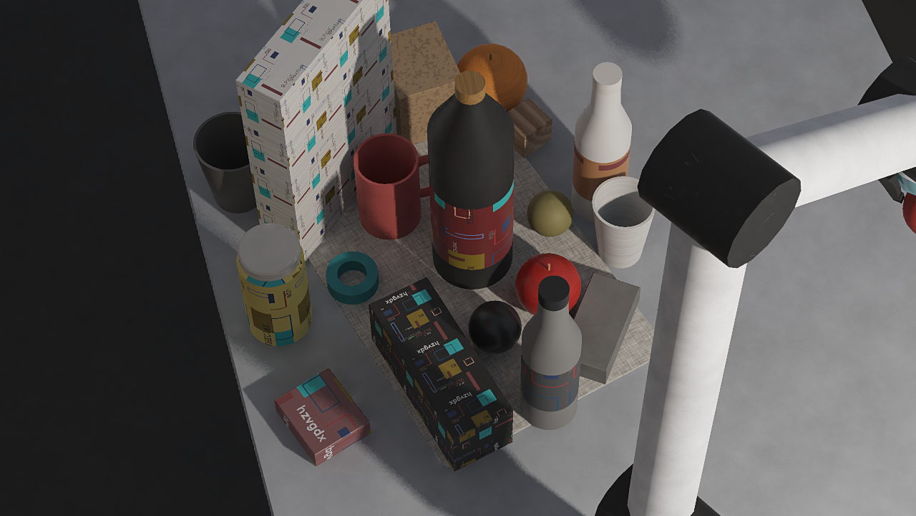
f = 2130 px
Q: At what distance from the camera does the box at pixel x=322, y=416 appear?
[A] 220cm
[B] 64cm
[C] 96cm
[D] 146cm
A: [A]
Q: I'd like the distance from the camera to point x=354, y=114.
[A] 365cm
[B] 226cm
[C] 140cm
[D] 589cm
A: [B]
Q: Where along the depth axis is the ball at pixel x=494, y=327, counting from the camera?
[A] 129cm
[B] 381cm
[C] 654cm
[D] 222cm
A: [D]
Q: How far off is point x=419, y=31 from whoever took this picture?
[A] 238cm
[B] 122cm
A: [A]
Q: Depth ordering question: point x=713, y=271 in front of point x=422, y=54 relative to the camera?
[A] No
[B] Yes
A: [B]
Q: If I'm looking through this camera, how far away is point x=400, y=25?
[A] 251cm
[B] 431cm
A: [A]
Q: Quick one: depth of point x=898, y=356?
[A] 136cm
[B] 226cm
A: [B]
